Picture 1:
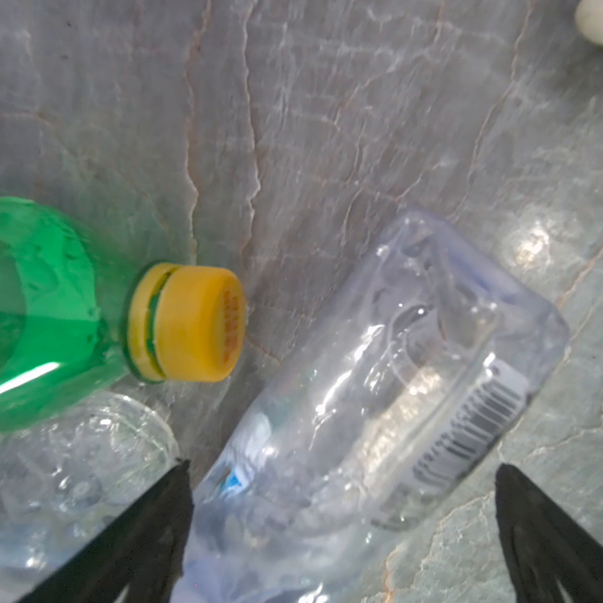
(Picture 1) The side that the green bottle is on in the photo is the left.
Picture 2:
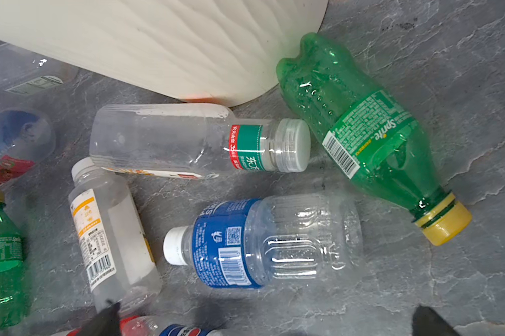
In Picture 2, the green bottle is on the right.
